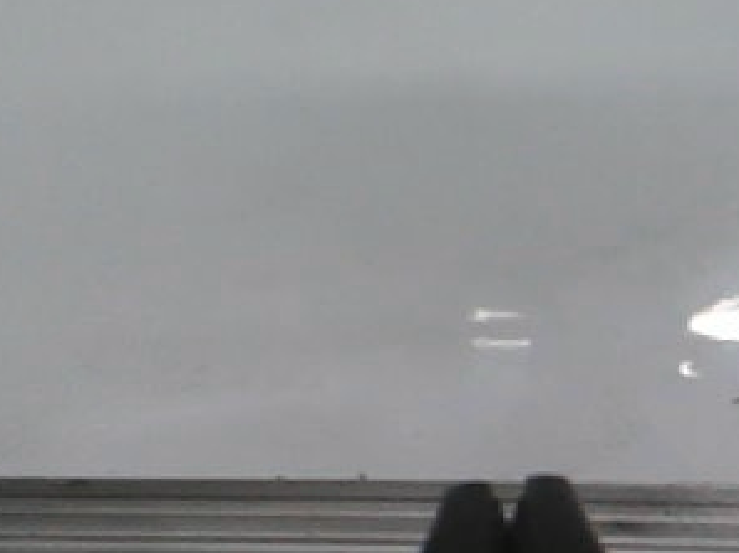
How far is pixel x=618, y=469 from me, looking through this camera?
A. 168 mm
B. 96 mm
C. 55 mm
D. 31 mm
A. 168 mm
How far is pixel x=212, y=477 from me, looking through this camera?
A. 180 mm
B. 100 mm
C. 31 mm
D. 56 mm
A. 180 mm
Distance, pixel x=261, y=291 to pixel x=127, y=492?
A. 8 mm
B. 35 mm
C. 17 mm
B. 35 mm
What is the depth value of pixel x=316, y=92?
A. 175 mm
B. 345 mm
A. 175 mm
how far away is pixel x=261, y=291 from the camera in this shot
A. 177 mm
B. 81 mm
A. 177 mm
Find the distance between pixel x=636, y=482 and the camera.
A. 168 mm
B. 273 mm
A. 168 mm
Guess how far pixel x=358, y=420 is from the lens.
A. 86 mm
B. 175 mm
B. 175 mm
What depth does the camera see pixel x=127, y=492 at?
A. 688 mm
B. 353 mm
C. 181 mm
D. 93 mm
C. 181 mm
